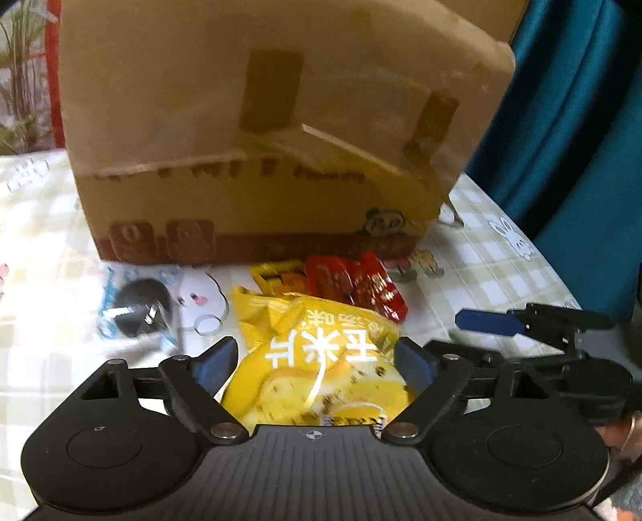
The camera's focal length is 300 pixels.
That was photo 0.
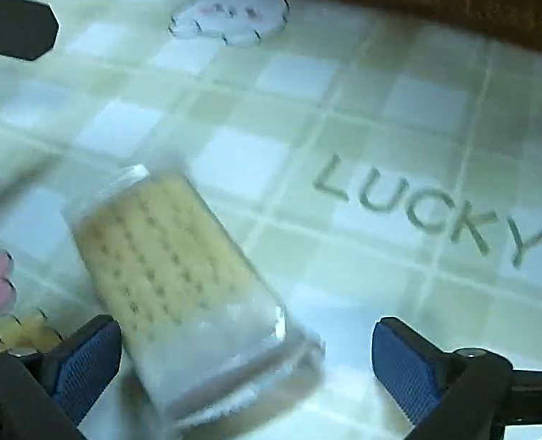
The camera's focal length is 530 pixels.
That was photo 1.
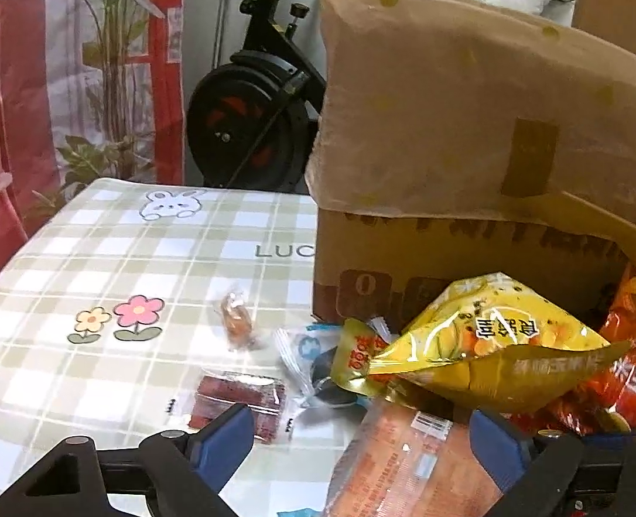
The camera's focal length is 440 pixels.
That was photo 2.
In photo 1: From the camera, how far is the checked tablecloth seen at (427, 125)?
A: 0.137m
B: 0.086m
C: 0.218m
C: 0.218m
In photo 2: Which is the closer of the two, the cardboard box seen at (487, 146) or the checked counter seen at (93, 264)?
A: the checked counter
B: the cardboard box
B: the cardboard box
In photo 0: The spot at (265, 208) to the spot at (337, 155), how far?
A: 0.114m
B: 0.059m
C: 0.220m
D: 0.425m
B: 0.059m
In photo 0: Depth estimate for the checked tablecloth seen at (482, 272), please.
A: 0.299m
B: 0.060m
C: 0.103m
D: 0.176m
A: 0.299m
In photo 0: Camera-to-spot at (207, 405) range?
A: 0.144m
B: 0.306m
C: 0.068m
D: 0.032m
C: 0.068m
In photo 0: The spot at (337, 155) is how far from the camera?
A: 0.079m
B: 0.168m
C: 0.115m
B: 0.168m
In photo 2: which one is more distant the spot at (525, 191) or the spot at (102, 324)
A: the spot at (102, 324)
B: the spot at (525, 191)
A: the spot at (102, 324)
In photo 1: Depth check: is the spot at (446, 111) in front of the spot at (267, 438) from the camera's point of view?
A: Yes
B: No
B: No
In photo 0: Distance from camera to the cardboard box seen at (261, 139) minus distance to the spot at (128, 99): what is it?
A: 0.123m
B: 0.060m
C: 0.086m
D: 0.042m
D: 0.042m
